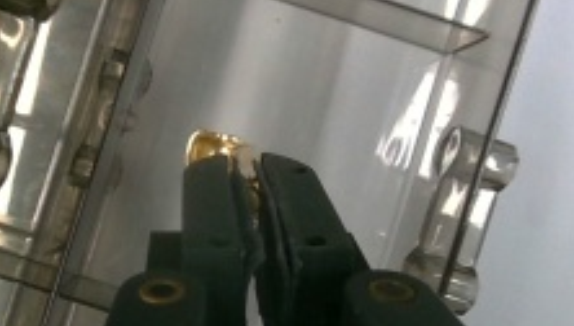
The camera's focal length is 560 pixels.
The scene depth at point 14,278 is 5.6 in.
The scene depth at point 554,161 is 6.6 in.
The scene depth at point 497,156 is 4.7 in.
The scene depth at point 544,288 is 6.5 in.
